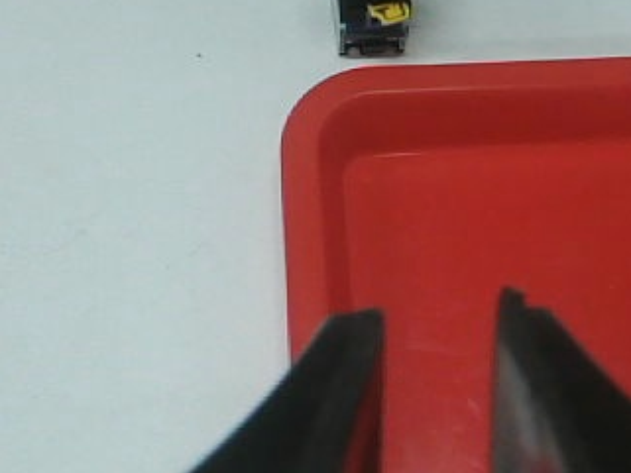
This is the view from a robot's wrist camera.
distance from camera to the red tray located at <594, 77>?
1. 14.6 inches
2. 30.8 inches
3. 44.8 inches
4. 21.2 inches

1

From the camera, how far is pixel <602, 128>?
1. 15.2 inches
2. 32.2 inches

1

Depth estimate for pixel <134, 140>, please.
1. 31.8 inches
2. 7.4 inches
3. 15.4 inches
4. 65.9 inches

3

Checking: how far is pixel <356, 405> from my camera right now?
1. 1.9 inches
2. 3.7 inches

2

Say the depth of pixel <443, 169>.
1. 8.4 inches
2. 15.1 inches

2

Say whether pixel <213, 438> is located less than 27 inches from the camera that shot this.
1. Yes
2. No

1

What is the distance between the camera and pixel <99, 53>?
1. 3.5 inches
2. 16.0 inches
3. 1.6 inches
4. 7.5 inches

2

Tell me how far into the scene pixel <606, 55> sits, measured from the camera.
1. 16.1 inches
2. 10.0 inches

1

